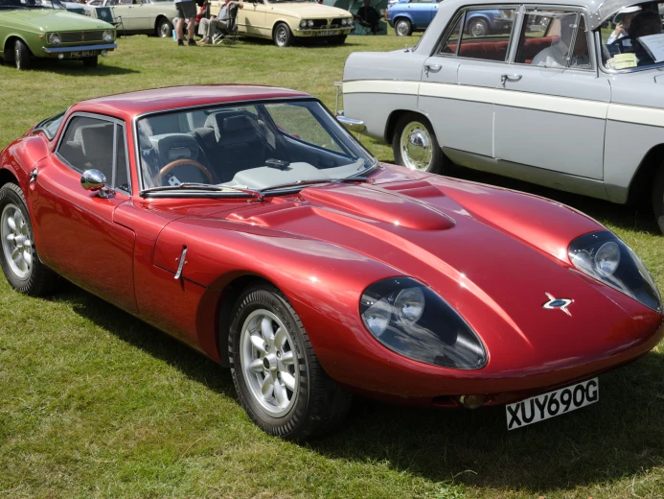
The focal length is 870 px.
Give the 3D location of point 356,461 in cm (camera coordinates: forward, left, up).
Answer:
(350, -10, -85)

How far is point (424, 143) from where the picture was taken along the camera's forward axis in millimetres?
8198

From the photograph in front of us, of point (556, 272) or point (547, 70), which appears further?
point (547, 70)

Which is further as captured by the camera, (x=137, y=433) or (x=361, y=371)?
(x=137, y=433)

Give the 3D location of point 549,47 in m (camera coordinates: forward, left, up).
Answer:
(7.07, -1.76, 1.63)

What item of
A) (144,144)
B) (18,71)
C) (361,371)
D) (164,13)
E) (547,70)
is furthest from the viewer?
(164,13)

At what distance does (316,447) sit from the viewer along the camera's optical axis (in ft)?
11.8

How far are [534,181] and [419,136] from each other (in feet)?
4.72

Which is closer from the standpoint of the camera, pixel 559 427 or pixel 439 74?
pixel 559 427

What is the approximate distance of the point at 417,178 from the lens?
15.7 feet

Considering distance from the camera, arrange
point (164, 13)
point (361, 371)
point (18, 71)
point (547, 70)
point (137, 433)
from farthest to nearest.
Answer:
point (164, 13), point (18, 71), point (547, 70), point (137, 433), point (361, 371)

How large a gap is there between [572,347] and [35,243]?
3.27 metres

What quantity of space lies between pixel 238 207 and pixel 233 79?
12.0 meters

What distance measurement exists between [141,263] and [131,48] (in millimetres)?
15975

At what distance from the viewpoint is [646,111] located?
244 inches

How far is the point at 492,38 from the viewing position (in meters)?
7.53

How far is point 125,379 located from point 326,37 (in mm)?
17601

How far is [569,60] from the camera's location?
6.88 meters

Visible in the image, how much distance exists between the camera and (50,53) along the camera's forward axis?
593 inches

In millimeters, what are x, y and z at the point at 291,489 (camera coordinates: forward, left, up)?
(3323, 153, -912)

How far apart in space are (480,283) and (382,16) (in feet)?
79.2

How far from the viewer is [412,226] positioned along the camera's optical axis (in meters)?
3.86

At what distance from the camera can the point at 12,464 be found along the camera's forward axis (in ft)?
11.7
